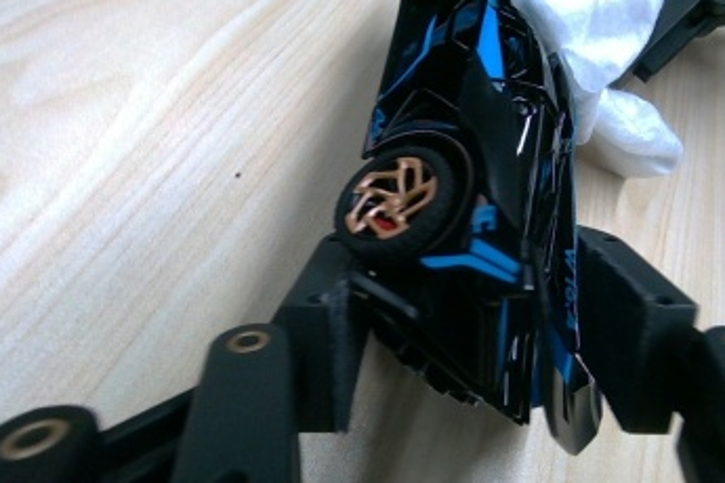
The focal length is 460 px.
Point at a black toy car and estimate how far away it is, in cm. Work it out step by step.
Location: (454, 217)
Edges: (337, 229), (572, 207)
Size in pixels = sqrt((572 - 337)^2 + (229 - 207)^2) = 236 px
Actual size ≈ 4.2 cm
Depth = focal length * actual size / size in pixels = 460 * 4.2 / 236 = 8.2 cm
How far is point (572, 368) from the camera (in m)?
0.078
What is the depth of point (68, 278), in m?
0.102
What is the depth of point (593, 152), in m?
0.173
